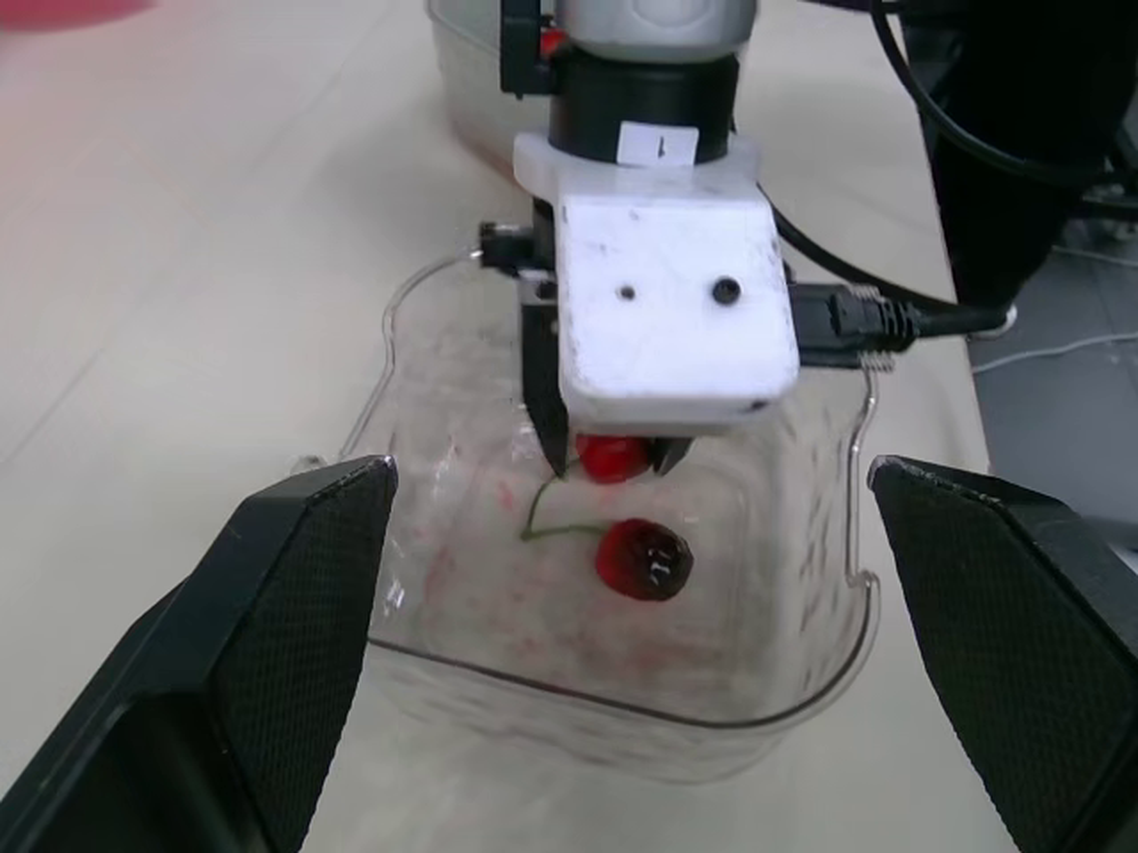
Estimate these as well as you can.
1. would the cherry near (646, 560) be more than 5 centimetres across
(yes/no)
no
